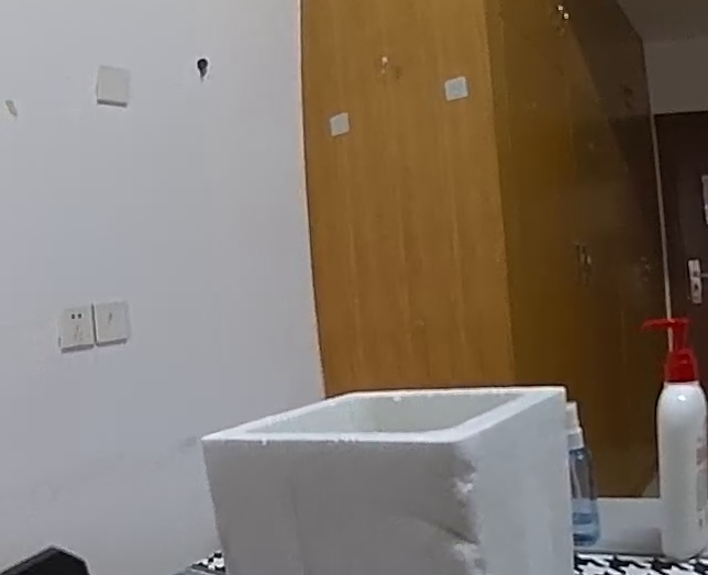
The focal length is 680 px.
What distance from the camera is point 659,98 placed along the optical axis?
147.63 inches

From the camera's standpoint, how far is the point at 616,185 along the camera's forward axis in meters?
2.749

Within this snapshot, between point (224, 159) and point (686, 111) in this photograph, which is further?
point (686, 111)

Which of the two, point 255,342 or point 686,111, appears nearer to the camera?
point 255,342

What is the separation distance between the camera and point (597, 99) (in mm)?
2603

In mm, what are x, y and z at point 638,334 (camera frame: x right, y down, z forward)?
(1307, 188, 2930)

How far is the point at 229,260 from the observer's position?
1.692 meters

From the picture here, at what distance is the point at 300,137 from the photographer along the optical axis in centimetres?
196.6

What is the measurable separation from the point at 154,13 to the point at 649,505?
1524 millimetres

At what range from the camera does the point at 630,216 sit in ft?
9.754

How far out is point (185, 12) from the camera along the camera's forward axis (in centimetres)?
161.0

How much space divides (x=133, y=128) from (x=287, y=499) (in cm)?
131.2

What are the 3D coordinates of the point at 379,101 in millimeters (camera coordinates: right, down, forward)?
(52, -519, 1832)

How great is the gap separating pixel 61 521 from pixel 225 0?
135.0cm

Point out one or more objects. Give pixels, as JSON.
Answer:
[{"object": "small blue bottle", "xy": [583, 483]}]

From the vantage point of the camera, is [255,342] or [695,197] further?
[695,197]

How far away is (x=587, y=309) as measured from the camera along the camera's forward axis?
87.32 inches

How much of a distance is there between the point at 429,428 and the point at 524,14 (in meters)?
1.773
